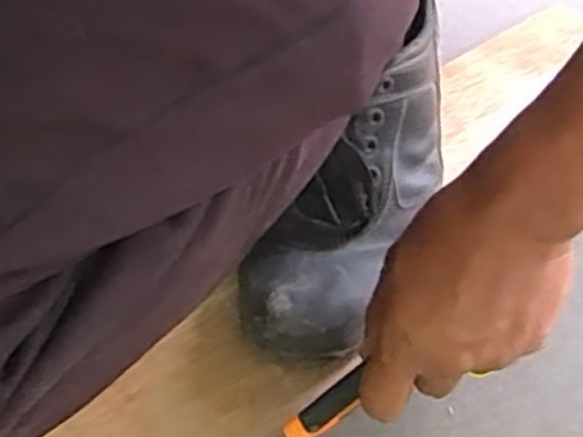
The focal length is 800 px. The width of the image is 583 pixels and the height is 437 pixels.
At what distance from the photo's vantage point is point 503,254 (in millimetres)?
356

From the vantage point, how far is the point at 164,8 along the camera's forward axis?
191 millimetres

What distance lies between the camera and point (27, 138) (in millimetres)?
168

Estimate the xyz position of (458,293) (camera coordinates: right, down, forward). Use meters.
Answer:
(0.077, 0.034, 0.358)

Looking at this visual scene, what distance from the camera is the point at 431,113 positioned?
48.8 centimetres

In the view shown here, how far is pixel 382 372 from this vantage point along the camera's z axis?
0.388m

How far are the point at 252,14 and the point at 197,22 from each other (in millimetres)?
18

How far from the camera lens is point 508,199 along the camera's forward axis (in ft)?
1.136

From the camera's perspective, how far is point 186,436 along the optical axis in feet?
1.508

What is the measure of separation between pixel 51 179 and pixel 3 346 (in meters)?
0.035

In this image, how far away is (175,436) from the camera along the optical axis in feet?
1.511

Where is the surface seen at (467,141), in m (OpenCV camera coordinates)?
(0.131, -0.057, 0.572)

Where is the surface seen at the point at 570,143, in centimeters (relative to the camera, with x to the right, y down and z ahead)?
(12.0, -3.2, 32.6)

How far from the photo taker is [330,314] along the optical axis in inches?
17.44
